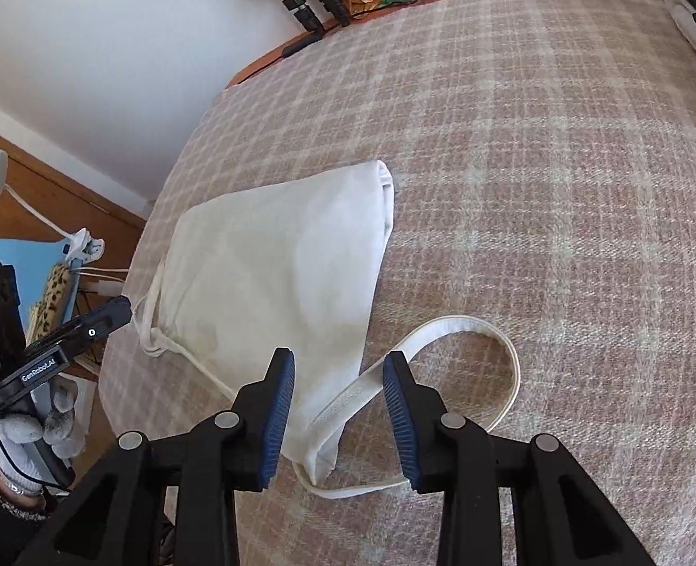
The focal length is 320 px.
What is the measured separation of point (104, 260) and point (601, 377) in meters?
1.664

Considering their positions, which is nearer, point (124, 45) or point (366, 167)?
point (366, 167)

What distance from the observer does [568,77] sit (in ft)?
0.452

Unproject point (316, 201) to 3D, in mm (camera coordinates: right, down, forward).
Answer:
(-19, -48, 188)

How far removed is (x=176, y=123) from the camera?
0.728 m

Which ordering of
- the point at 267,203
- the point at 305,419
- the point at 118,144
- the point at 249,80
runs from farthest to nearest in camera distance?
the point at 118,144
the point at 249,80
the point at 267,203
the point at 305,419

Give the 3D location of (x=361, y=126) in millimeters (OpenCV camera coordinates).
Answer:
(11, -114, 220)

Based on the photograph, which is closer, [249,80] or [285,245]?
[285,245]

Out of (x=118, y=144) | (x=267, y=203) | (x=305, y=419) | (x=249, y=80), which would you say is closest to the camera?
(x=305, y=419)

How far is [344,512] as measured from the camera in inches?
4.96

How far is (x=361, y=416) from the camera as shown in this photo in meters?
0.144

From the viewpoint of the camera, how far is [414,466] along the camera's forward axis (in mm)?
70

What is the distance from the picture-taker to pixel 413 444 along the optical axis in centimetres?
7.5

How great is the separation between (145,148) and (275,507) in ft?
3.827

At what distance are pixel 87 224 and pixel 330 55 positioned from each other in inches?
57.56

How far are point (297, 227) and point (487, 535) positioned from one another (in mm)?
174

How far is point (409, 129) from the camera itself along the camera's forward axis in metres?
0.193

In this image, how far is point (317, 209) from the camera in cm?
18.5

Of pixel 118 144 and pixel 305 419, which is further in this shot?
pixel 118 144

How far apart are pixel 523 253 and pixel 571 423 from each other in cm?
7.6

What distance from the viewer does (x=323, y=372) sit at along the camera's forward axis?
156 millimetres

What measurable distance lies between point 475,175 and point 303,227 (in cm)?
10.1

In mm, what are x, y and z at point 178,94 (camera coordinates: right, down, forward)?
(-404, -453, 607)
